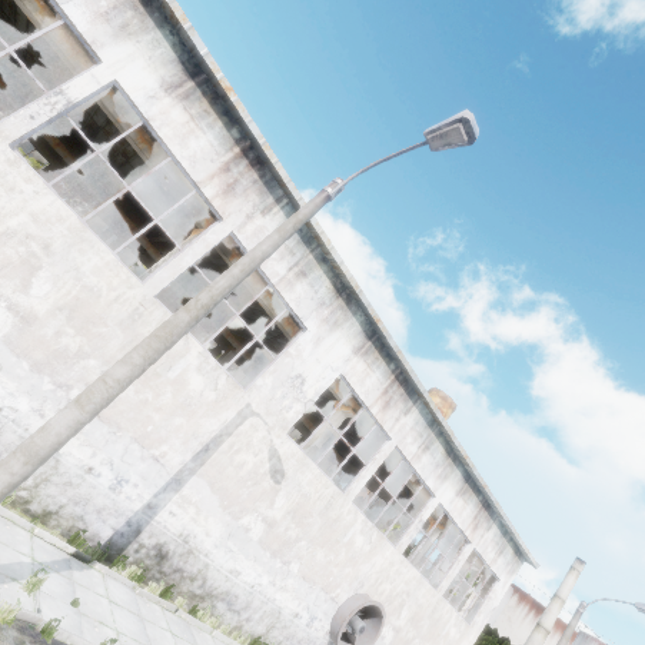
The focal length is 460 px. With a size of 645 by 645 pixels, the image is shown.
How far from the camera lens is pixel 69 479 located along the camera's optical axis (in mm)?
11301

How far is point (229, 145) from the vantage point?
12.1m

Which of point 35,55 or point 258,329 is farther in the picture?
point 258,329

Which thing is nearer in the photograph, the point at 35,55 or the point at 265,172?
the point at 265,172

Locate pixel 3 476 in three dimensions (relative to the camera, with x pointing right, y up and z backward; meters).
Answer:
(-4.32, -2.11, -6.57)

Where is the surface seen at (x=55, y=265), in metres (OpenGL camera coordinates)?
(-5.79, 1.24, -10.51)

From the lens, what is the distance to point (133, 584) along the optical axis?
1178 cm

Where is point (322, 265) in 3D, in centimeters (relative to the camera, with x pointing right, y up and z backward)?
(4, 174, -1405)

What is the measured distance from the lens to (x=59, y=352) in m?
10.8

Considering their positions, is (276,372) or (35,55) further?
(35,55)

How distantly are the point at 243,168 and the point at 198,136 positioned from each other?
1317 mm

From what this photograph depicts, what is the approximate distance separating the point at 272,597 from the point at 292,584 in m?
0.75

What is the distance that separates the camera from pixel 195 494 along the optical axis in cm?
1302

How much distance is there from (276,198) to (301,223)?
4.87m

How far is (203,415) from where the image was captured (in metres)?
12.8

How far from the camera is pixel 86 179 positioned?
24.0 meters

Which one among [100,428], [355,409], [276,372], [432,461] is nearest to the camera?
[100,428]

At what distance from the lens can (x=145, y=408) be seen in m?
12.0

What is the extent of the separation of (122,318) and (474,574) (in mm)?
49046

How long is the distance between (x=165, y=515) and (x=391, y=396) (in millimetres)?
8109

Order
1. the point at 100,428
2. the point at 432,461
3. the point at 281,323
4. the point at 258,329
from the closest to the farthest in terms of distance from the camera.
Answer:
the point at 100,428
the point at 281,323
the point at 432,461
the point at 258,329

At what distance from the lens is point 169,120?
1125 centimetres

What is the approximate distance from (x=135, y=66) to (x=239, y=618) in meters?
15.5
